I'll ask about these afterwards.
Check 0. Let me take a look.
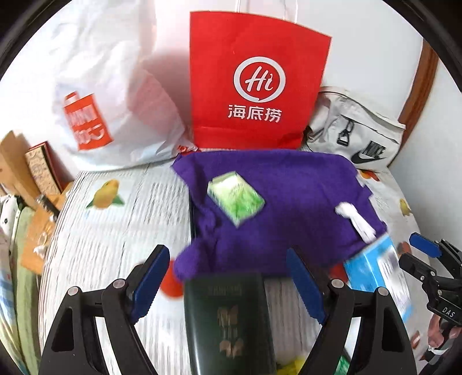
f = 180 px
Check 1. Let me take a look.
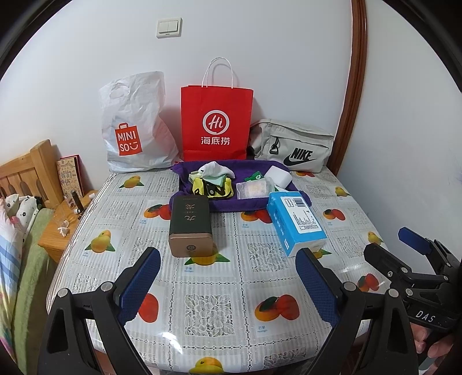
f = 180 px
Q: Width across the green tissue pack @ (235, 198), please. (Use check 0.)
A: About 3.1 inches, judging by the image.
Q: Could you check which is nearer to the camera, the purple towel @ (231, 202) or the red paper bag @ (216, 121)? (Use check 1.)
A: The purple towel is the nearer one.
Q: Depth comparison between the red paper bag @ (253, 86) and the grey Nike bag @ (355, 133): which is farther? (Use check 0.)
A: The grey Nike bag.
